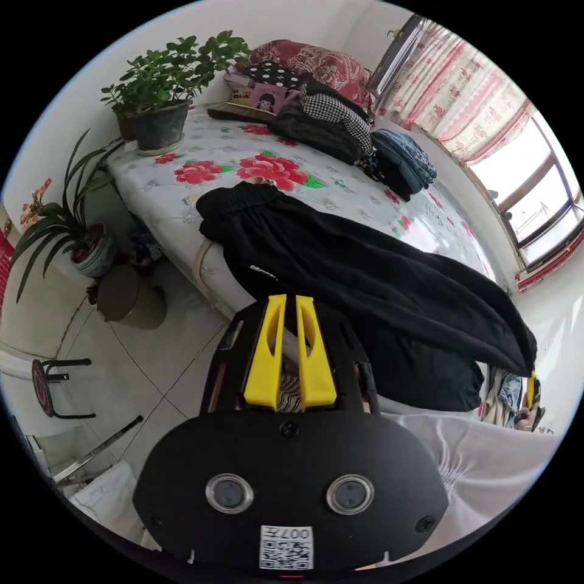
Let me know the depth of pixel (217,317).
99.2 cm
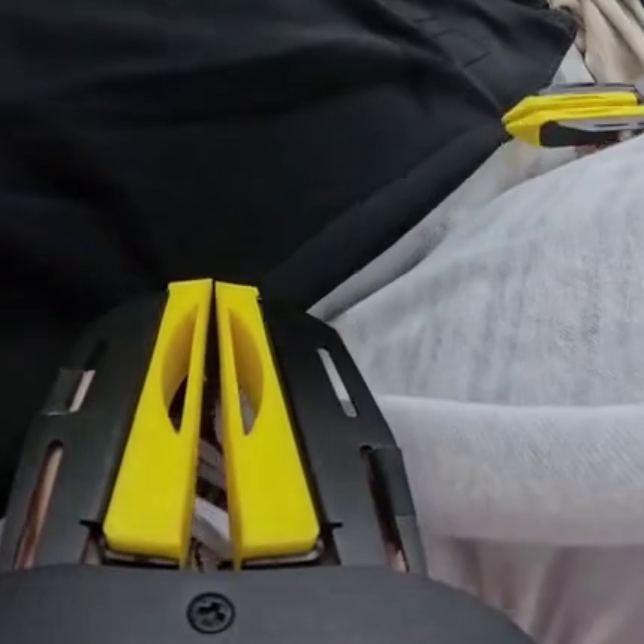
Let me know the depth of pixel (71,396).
7.6 cm
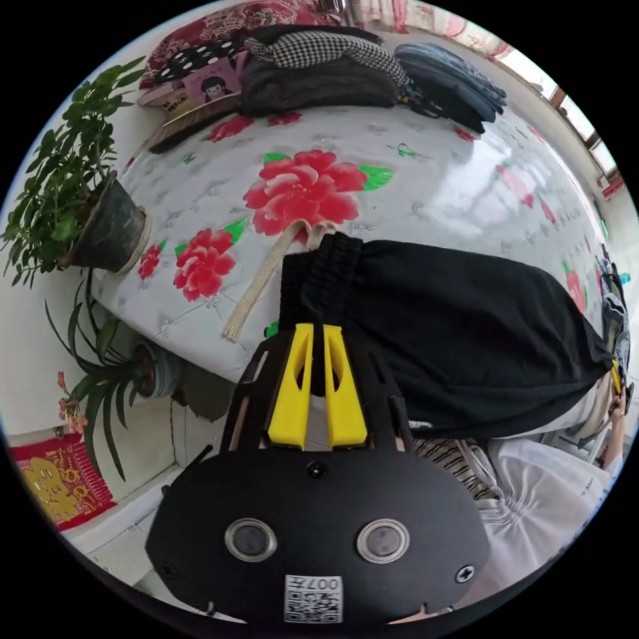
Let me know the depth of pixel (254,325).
24.8 cm
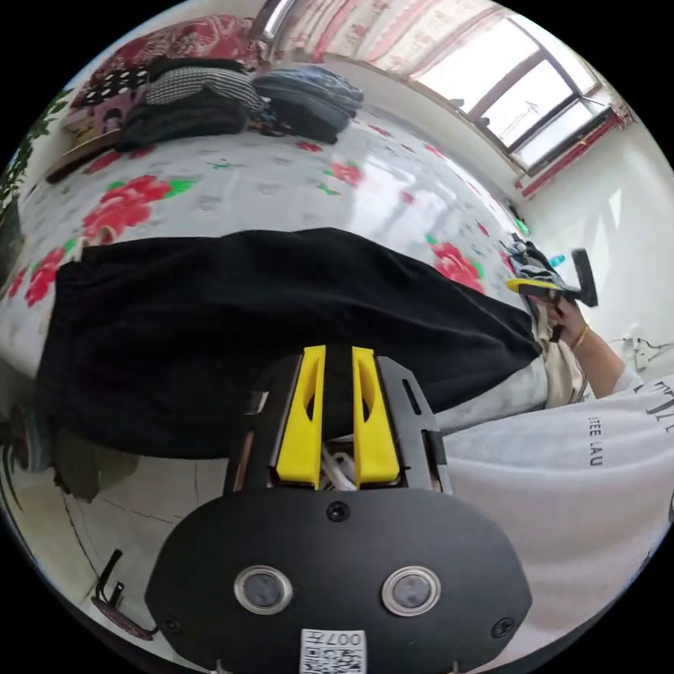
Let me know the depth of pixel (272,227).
30.8 cm
